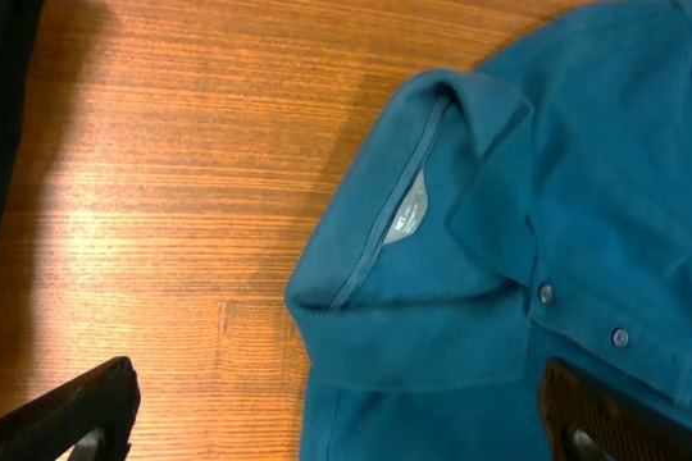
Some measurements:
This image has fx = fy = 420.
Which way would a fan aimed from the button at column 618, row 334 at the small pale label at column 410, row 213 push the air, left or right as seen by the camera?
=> left
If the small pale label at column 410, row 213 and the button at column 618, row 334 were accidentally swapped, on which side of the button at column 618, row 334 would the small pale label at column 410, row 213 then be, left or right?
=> right
